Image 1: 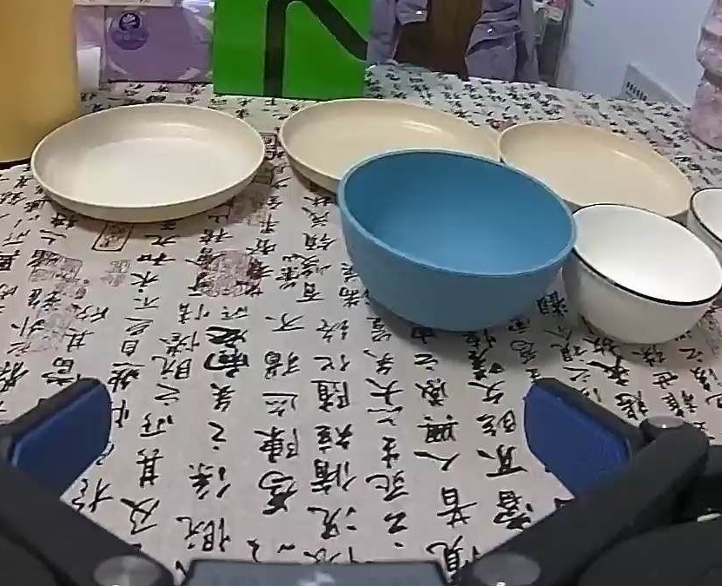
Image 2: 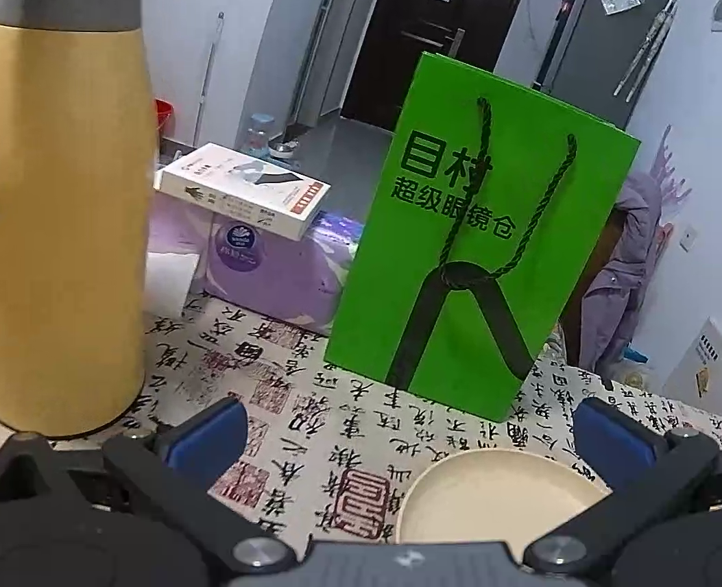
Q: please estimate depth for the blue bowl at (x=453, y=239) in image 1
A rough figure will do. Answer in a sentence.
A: The depth of the blue bowl at (x=453, y=239) in image 1 is 45 cm.
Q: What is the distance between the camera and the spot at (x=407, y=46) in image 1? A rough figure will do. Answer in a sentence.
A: The distance from the camera to the spot at (x=407, y=46) in image 1 is 130 cm.
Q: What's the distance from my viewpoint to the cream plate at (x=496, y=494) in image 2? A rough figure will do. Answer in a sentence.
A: The range from the camera to the cream plate at (x=496, y=494) in image 2 is 36 cm.
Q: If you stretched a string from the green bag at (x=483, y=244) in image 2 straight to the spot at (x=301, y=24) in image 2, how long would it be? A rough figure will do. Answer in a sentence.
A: A straight line from the green bag at (x=483, y=244) in image 2 to the spot at (x=301, y=24) in image 2 would be 287 cm long.
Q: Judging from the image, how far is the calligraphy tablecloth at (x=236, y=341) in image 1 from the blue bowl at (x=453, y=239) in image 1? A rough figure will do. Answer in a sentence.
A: The distance from the calligraphy tablecloth at (x=236, y=341) in image 1 to the blue bowl at (x=453, y=239) in image 1 is 17 cm.
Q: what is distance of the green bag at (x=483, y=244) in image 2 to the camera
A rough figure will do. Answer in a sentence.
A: The green bag at (x=483, y=244) in image 2 sits 37 cm from the camera.
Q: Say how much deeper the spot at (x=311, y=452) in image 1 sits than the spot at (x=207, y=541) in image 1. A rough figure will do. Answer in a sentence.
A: The front-to-back separation from the spot at (x=207, y=541) in image 1 back to the spot at (x=311, y=452) in image 1 is 5 cm.
